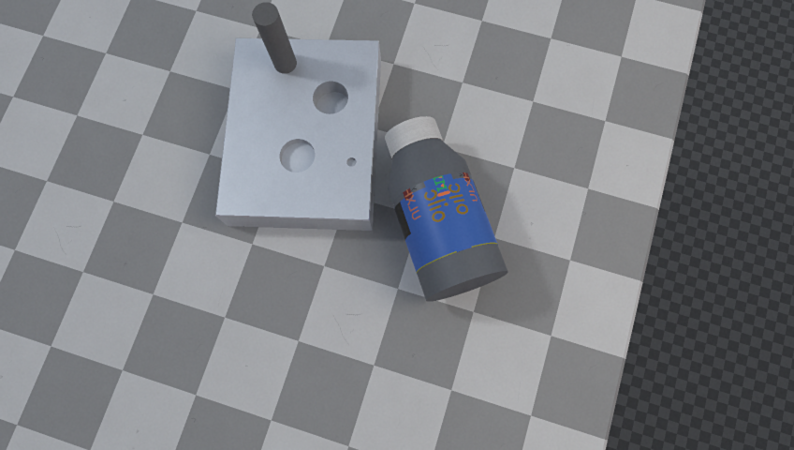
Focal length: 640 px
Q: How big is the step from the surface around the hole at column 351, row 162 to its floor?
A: 0.3 cm
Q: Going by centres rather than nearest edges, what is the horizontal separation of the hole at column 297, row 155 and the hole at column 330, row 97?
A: 3.9 cm
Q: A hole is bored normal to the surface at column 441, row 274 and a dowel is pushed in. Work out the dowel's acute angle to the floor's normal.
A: 33 deg
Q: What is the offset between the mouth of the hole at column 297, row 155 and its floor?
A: 0.6 cm
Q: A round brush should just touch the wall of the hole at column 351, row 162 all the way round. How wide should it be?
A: 0.5 cm
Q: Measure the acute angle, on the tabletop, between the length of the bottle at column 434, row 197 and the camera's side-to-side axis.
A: 72 deg
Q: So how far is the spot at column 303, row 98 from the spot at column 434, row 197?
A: 10.1 cm
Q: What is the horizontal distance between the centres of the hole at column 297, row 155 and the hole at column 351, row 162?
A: 3.1 cm
